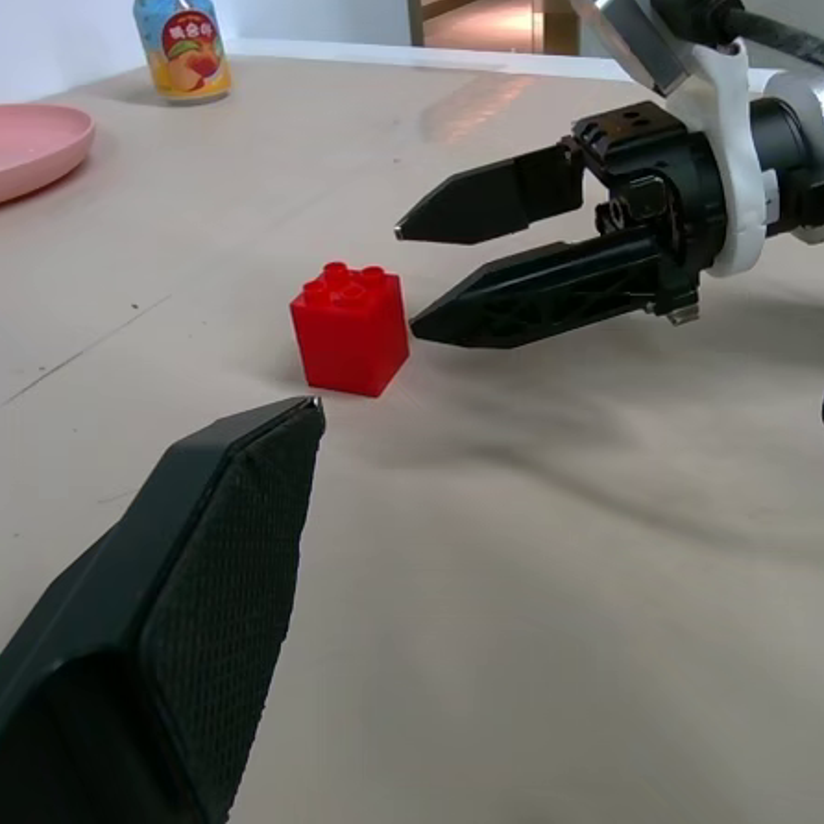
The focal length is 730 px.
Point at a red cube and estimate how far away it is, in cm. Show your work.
Pixel: (350, 315)
Opposite edges: (340, 263), (360, 395)
Size in the image = sqrt((360 - 340)^2 + (395 - 263)^2) = 134 px
Actual size: about 4.9 cm
Depth = focal length * actual size / size in the image = 730 * 4.9 / 134 = 26.7 cm
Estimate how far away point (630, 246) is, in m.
0.220
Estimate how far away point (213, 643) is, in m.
0.067
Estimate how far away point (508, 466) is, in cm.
24.2
